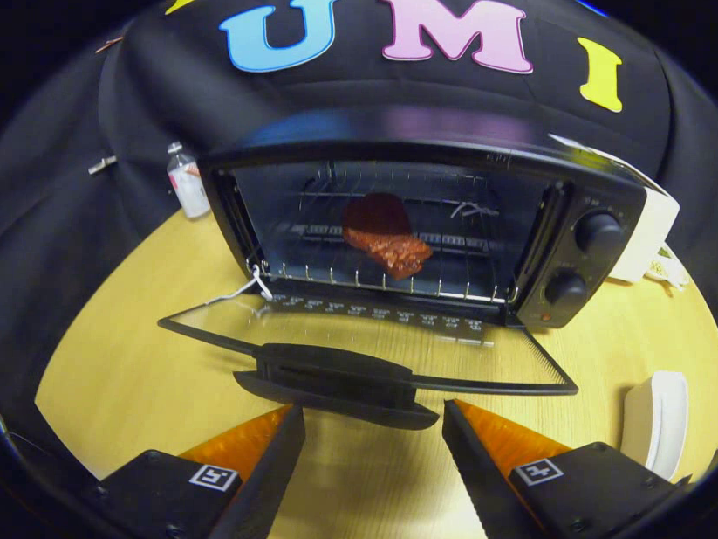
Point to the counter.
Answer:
[109,378]

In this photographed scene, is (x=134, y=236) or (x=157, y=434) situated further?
(x=134, y=236)

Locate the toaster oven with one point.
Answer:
(414,221)

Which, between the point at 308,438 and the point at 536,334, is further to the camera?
the point at 536,334

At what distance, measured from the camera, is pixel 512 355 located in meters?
0.233

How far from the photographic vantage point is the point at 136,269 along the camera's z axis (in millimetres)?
423

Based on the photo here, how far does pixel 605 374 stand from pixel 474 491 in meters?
0.240

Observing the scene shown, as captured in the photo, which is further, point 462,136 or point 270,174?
point 270,174

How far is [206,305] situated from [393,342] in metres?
0.236

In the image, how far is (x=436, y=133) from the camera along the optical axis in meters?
0.169

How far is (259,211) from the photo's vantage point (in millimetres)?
267

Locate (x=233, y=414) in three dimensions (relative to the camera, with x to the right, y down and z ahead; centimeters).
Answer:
(-11.9, 15.0, 21.3)

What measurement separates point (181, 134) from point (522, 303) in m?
0.894

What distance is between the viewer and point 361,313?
11.33 inches

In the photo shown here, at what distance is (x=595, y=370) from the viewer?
197 mm

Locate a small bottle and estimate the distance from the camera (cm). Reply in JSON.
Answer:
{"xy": [188, 180], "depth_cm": 44.4}

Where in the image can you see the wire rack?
(407, 284)

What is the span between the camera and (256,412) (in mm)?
214

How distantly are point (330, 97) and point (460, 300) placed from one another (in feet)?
2.039

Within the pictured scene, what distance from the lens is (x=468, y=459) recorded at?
88 mm

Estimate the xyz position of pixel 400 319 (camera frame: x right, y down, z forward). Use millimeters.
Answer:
(41, 56, 277)
